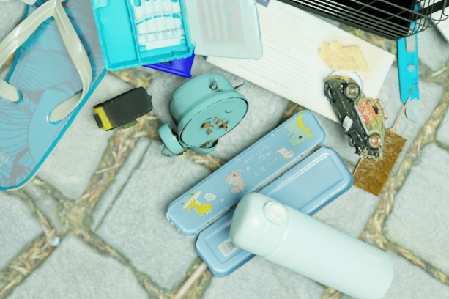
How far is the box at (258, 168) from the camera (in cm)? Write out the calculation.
Endpoints: (195, 250), (335, 150)
Physical span: about 20.6 cm
Span in pixels = sqrt((335 - 195)^2 + (250 - 150)^2) = 172 px
Focal length: about 670 px
Depth = focal length * physical span / span in pixels = 670 * 20.6 / 172 = 80.2 cm
